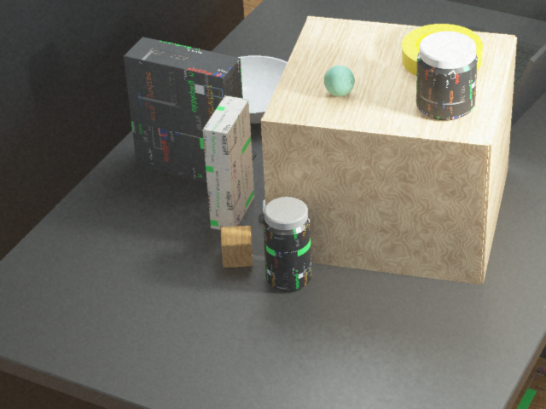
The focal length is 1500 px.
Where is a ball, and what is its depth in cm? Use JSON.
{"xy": [339, 80], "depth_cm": 204.3}
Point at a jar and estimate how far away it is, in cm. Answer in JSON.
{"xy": [446, 76], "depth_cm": 196.5}
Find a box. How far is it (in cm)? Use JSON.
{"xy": [176, 102], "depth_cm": 225.6}
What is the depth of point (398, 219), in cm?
207.7
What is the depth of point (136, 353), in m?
2.028
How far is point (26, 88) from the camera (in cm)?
238.1
